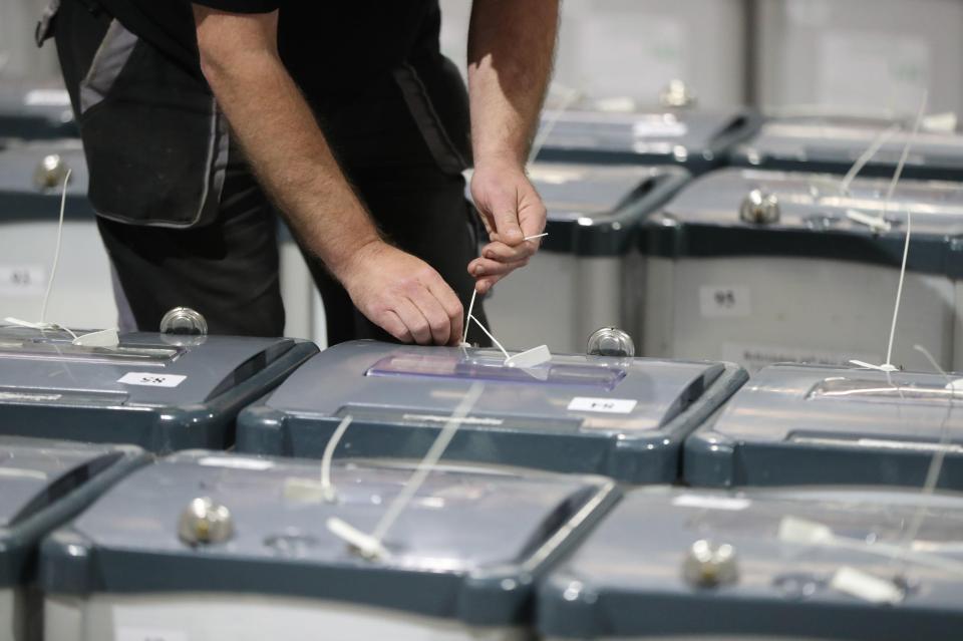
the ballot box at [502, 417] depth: 227 cm.
